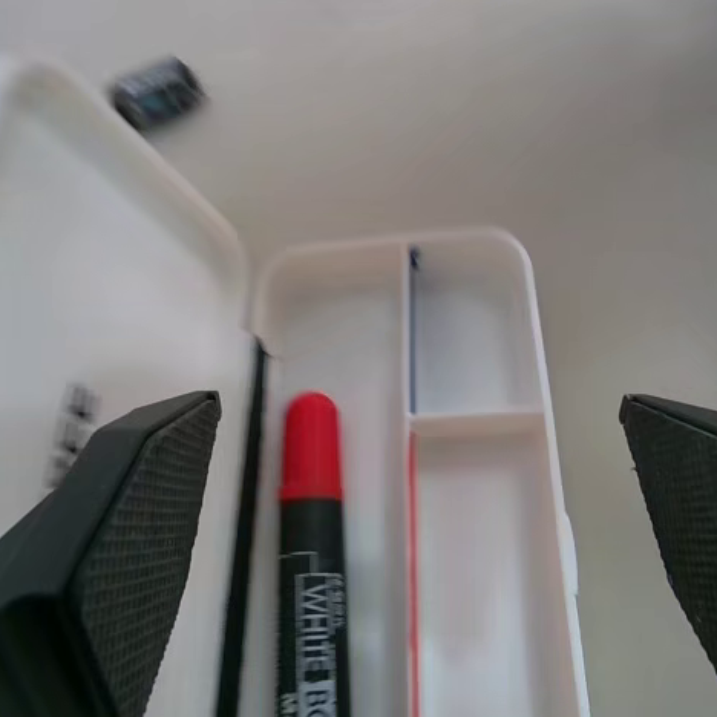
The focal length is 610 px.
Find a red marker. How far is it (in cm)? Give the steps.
Pixel: (308, 532)
Edges: (279, 561), (343, 561)
Span in pixels = 343 - 279 = 64 px
Real span ≈ 1.6 cm
Depth = focal length · real span / span in pixels = 610 · 1.6 / 64 = 15.2 cm
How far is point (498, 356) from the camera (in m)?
0.17
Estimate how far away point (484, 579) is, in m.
0.15
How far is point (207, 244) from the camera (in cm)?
19.3
